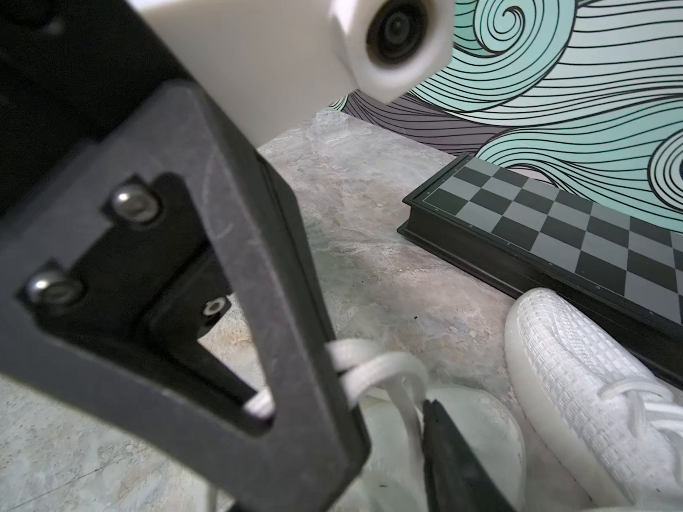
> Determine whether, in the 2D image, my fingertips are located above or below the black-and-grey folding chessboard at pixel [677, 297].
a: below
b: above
a: below
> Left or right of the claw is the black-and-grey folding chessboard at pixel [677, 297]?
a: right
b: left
a: right
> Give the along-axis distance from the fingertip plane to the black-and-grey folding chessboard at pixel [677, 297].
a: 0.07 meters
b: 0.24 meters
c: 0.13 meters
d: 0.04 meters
c: 0.13 meters
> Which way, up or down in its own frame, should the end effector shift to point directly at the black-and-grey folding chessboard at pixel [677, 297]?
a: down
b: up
a: down
